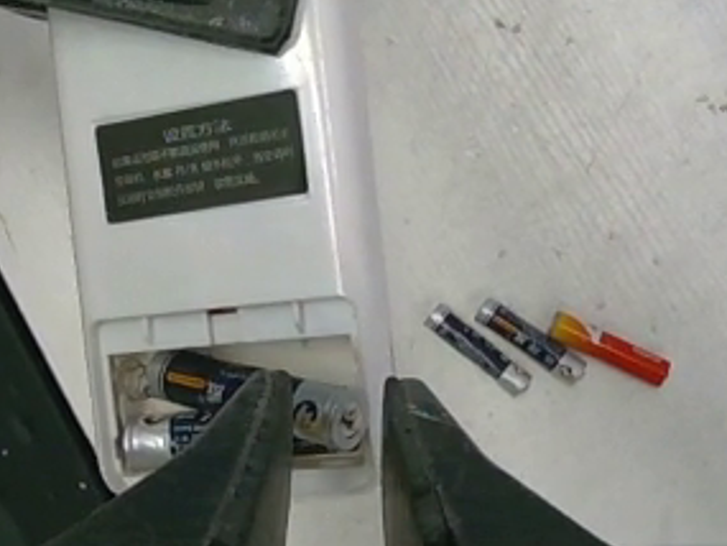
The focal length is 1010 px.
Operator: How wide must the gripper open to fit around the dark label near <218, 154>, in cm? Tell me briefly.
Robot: Close to 1.7 cm.
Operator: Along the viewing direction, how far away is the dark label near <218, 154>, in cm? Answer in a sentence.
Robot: It's 16.4 cm away.
